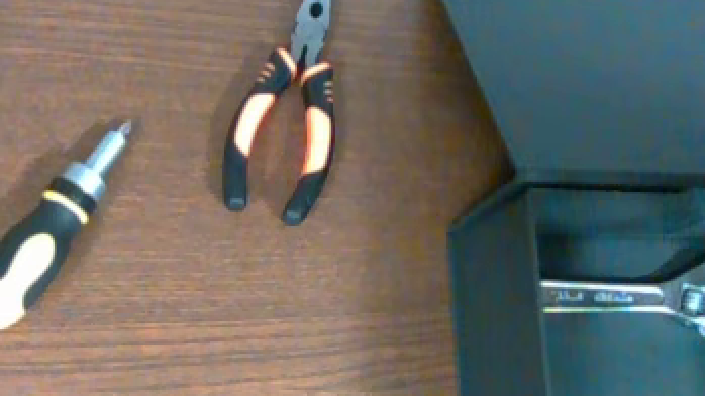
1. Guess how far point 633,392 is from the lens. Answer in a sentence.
From the viewpoint of this photo, point 633,392 is 35.6 centimetres away.
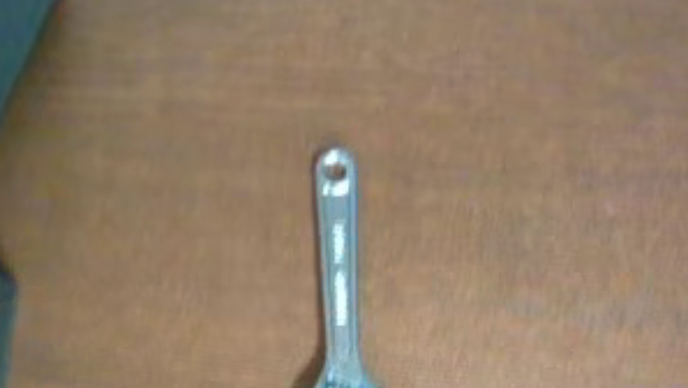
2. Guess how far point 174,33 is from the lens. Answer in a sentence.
From the viewpoint of this photo, point 174,33 is 37.1 centimetres away.
